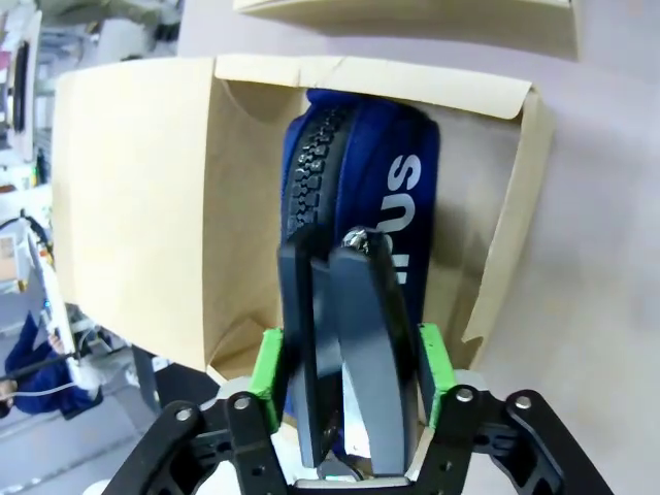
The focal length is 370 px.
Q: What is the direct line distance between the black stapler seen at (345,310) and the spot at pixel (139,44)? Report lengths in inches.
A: 99 inches
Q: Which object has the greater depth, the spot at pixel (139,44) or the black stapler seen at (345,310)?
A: the spot at pixel (139,44)
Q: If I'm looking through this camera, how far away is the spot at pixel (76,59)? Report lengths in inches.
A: 107 inches
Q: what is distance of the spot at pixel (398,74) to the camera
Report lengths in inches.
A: 6 inches
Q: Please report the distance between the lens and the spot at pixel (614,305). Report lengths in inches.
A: 7 inches
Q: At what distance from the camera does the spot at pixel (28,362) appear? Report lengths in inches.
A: 65 inches
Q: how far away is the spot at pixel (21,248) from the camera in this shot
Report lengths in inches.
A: 78 inches
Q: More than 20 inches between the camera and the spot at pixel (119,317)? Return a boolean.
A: false
